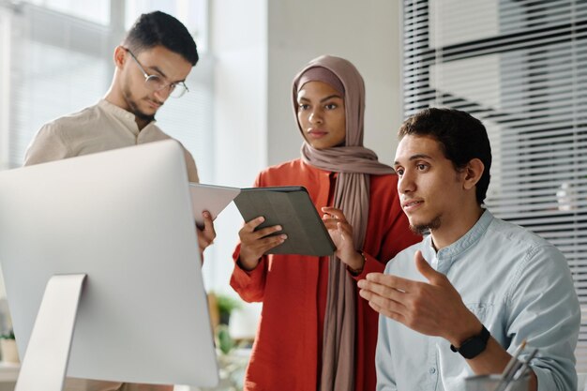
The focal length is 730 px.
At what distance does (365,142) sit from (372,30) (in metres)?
0.58

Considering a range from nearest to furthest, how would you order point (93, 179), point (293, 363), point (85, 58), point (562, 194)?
point (93, 179) < point (293, 363) < point (562, 194) < point (85, 58)

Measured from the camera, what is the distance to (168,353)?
1.06m

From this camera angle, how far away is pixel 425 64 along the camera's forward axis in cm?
352

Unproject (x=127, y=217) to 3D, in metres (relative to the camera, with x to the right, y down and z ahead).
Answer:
(-0.24, 0.03, 1.06)

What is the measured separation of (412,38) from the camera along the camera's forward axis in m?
3.53

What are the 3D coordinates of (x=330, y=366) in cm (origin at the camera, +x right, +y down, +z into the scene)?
(10, 45, 189)

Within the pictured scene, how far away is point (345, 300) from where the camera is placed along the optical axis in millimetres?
1925

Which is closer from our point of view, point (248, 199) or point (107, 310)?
point (107, 310)

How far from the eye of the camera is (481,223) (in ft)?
5.32

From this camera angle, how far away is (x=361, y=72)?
143 inches

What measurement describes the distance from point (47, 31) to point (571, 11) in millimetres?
2853

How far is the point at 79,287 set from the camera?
1104 millimetres

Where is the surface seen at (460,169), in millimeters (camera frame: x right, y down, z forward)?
(386, -61, 1672)

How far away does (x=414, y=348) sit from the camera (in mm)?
1658

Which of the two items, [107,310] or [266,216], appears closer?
[107,310]

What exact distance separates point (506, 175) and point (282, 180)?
5.16ft

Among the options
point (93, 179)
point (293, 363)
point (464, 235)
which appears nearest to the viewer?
point (93, 179)

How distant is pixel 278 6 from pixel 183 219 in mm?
3139

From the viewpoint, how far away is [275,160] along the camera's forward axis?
387 centimetres

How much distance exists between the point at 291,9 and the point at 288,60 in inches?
11.0

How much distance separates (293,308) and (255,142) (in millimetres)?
2927

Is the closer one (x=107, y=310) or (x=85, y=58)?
(x=107, y=310)
